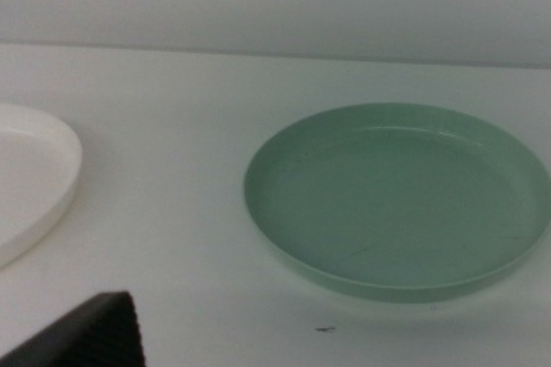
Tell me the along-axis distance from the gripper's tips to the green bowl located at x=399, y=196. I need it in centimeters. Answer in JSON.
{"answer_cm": 28.6}
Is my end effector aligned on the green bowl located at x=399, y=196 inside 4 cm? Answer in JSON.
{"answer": false}
